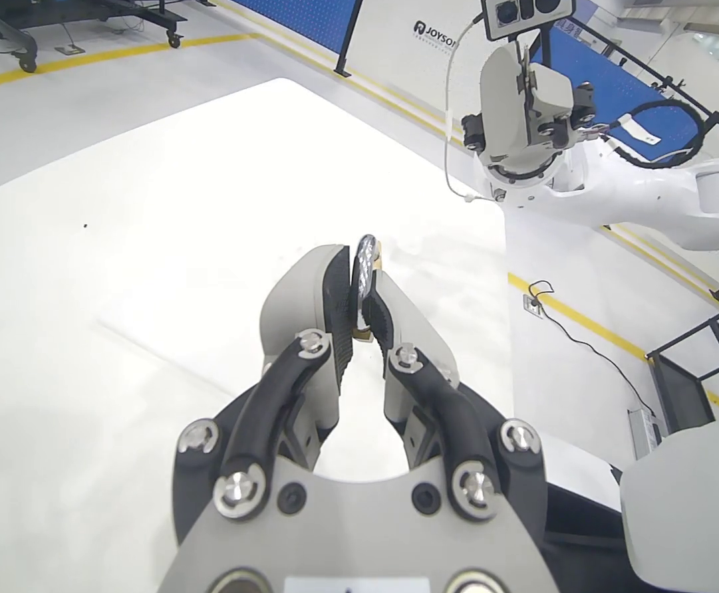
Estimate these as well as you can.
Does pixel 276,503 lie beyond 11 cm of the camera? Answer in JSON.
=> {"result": false}
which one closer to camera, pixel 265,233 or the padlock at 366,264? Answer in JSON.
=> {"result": "padlock at 366,264"}
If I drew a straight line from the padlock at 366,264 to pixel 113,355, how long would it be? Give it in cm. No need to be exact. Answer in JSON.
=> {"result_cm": 24}
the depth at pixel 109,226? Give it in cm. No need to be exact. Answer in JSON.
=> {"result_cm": 31}
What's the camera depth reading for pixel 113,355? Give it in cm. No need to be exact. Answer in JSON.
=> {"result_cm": 25}
